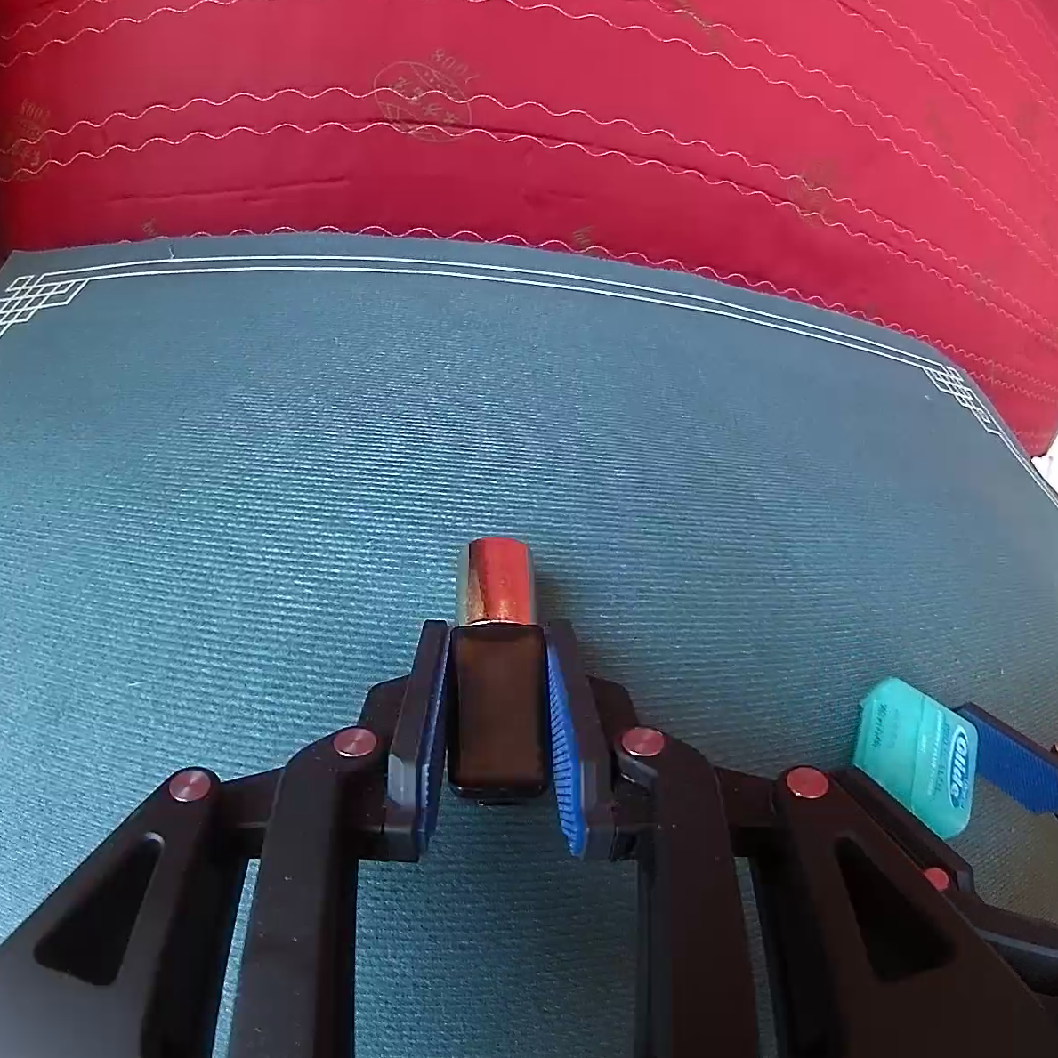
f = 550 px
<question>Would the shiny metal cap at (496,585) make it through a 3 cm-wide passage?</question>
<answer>Yes</answer>
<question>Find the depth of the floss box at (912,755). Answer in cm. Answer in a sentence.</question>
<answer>Relative to the camera, the floss box at (912,755) sits at a depth of 10.2 cm.</answer>
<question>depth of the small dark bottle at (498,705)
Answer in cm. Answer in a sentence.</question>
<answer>Seen from the camera, the small dark bottle at (498,705) lies at a depth of 9.7 cm.</answer>
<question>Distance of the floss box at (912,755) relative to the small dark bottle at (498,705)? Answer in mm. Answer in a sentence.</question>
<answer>The Euclidean distance from the small dark bottle at (498,705) to the floss box at (912,755) measures 116 mm.</answer>
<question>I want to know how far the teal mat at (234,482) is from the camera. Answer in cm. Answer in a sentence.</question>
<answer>The depth of the teal mat at (234,482) is 15.6 cm.</answer>
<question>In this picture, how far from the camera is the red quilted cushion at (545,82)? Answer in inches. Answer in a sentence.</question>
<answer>Seen from the camera, the red quilted cushion at (545,82) lies at a depth of 11.0 in.</answer>
